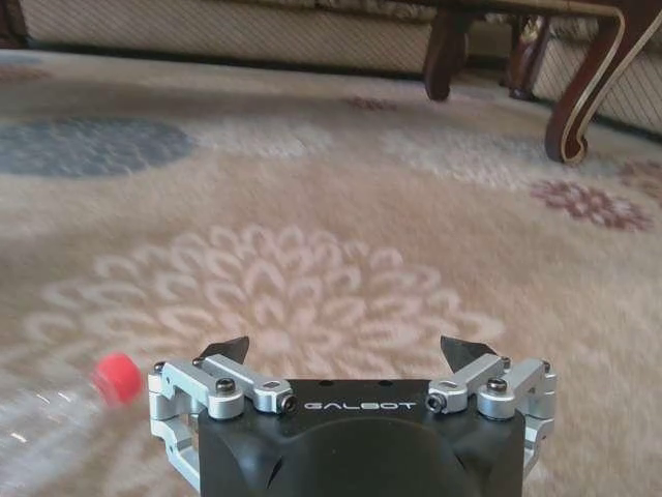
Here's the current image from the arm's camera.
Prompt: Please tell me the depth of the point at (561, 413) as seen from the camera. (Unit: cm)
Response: ~32.2 centimeters

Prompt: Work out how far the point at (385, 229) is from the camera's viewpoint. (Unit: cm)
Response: ~56.5 centimeters

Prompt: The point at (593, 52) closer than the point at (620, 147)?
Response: yes

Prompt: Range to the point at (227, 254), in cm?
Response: ~46.8 centimeters

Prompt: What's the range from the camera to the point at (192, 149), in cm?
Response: ~76.4 centimeters

